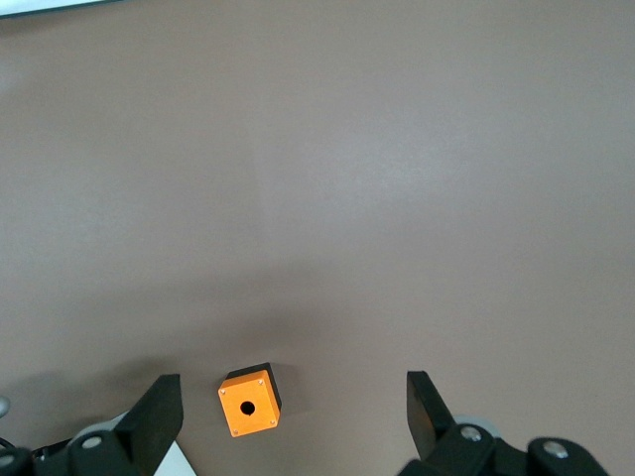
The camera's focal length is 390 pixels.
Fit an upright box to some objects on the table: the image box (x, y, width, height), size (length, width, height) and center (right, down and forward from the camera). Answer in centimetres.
orange and black box: [218, 363, 64, 74]; [8.5, 8.2, 6.7]; [-10.0, 24.6, 60.0] cm

